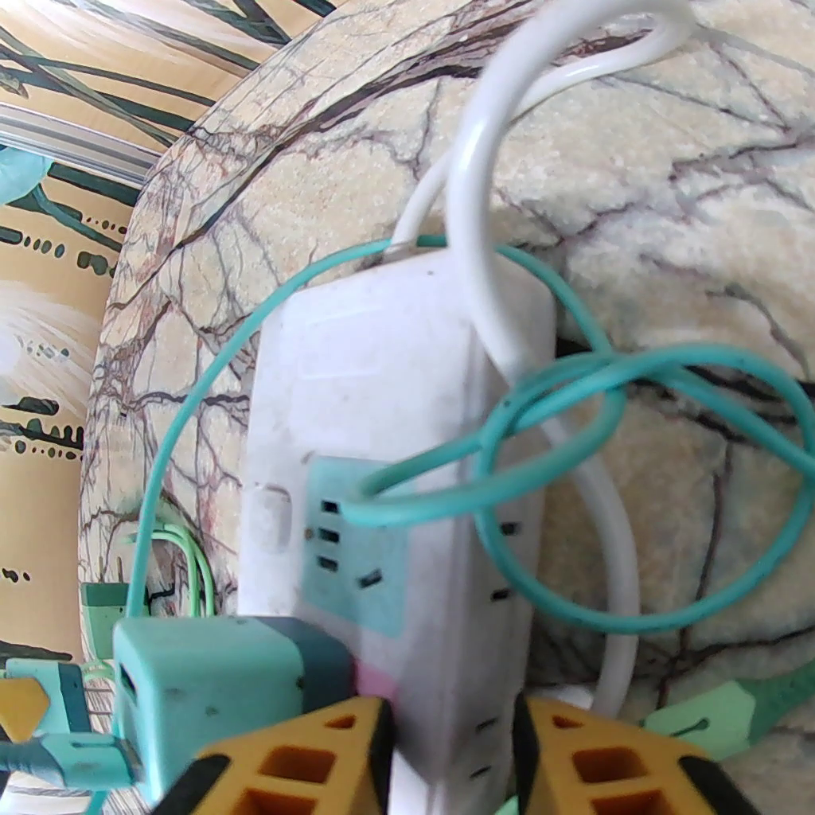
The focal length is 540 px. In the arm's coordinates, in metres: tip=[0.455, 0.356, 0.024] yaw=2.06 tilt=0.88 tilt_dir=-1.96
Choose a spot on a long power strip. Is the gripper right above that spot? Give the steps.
Long power strip: pixel (375, 373)
Spot straight below the gripper: (471, 678)
Gap right in the picture ~ -0.020 m
Gap up in the picture ~ 0.059 m
Picture right, in the arm's axes = (cos(yaw), sin(yaw)) = (cos(2.06), sin(2.06)) = (-0.470, 0.883)
Picture up, in the arm's axes = (-sin(yaw), cos(yaw)) = (-0.883, -0.470)
Move = gap right * picture right + gap up * picture up = -0.020 * (-0.470, 0.883) + 0.059 * (-0.883, -0.470) = (-0.043, -0.045) m
Target = tip + move = (0.455, 0.356) + (-0.043, -0.045) = (0.412, 0.311) m
Length of the move = sqrt((-0.043)**2 + (-0.045)**2) = 0.062 m
Lined up (within 0.02 m)? 0.062 >= 0.02, so no
